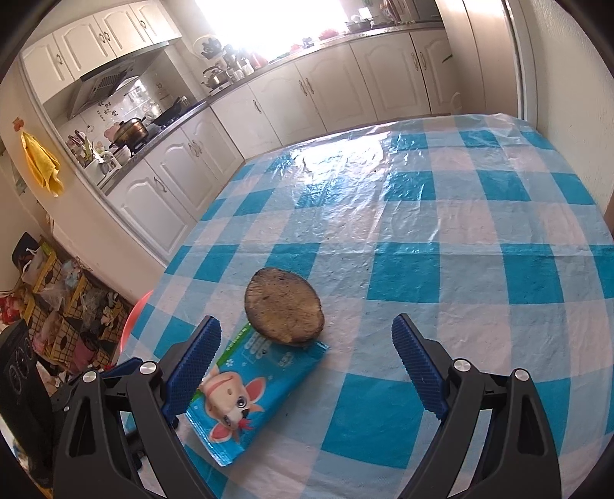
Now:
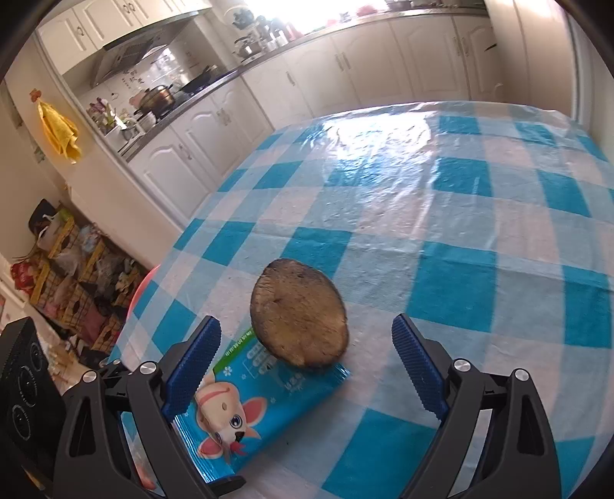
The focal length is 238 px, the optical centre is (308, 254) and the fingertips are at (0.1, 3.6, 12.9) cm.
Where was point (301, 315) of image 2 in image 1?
[285, 306]
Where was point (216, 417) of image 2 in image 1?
[223, 402]
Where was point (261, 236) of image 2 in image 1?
[245, 255]
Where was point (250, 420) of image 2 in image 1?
[253, 398]
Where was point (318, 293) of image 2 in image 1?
[297, 289]
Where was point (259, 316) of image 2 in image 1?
[253, 311]
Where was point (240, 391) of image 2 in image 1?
[242, 376]
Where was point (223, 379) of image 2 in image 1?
[226, 370]
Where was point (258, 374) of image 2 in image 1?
[255, 359]
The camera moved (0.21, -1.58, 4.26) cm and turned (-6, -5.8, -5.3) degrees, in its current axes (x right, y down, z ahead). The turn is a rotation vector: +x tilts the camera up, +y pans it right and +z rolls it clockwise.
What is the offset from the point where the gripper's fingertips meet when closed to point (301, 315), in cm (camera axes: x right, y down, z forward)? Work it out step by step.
Same point in image 1: (285, 306)
Lens distortion: small
With the camera's turn undone = (285, 306) rotated by (6, 5.8, 5.3) degrees = (306, 279)
Disparity in y = 279 - 315 = -36 px
Pixels from centre = 279 - 254 = 25 px
Depth = (focal length * move down - pixels from centre * move ahead) / disparity = (238 * (-1.58) - 25 * 4.26) / (-36) = (-376.04 - 106.5) / (-36) = -482.54 / (-36) = 13.4 cm
Right of the camera = (x - centre x) * depth / focal length = (301 - 308) * 13.4 / 238 = -0.4 cm
Down from the camera = (y - centre y) * depth / focal length = (315 - 254) * 13.4 / 238 = 3.4 cm
Offset = (right, down, depth) - fingertips = (-0.4, 3.4, 13.4) - (0.1, 3.6, 12.9) = (-0.5, -0.2, 0.5) cm
If I closed now, would that point be between the fingertips? maybe
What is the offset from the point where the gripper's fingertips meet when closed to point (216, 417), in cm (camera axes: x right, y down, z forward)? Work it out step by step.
Same point in image 1: (223, 402)
Lens distortion: too large to triangulate
Depth: about 11.6 cm
Right of the camera: about -5.9 cm
Down from the camera: about 10.4 cm
Offset = (right, down, depth) - fingertips = (-5.9, 10.4, 11.6) - (0.1, 3.6, 12.9) = (-6.0, 6.8, -1.3) cm
If I closed now, would that point be between the fingertips? no
